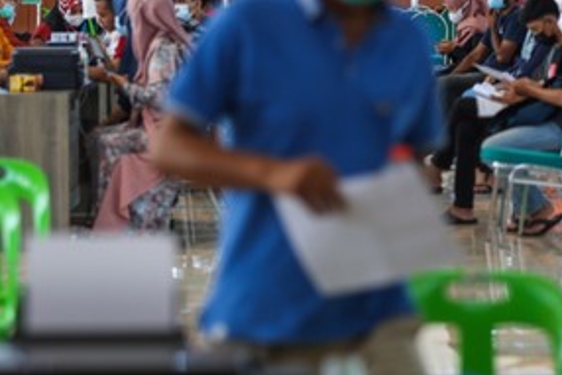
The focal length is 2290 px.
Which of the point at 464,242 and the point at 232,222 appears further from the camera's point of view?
the point at 464,242

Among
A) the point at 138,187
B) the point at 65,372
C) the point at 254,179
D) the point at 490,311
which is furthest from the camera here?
the point at 138,187

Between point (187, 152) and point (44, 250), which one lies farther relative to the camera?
point (187, 152)

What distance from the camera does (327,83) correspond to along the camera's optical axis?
12.0ft

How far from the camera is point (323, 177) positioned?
345 cm

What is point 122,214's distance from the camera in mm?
10634

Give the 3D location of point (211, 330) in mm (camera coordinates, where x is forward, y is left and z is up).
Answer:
(3711, 113, -232)

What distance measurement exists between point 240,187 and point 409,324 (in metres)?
0.37

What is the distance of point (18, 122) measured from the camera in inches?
421

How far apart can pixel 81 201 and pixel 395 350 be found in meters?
7.89

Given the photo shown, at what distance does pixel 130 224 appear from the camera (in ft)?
34.9

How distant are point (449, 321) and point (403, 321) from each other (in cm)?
90

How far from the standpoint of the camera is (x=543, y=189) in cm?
1177

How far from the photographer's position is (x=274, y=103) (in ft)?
12.0

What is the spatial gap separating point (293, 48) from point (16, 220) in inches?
112

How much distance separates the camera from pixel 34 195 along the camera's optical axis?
6915 mm

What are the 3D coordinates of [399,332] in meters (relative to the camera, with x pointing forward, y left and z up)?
(3.67, -0.19, -0.23)

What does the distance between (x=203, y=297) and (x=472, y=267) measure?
4.64 ft

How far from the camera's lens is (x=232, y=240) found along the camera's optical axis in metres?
3.69

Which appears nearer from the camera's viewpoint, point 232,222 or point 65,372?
point 65,372

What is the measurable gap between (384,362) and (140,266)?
0.71 m

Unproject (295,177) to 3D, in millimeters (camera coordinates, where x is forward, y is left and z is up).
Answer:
(3448, -22, 15)

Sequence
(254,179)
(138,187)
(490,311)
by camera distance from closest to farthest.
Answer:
(254,179)
(490,311)
(138,187)
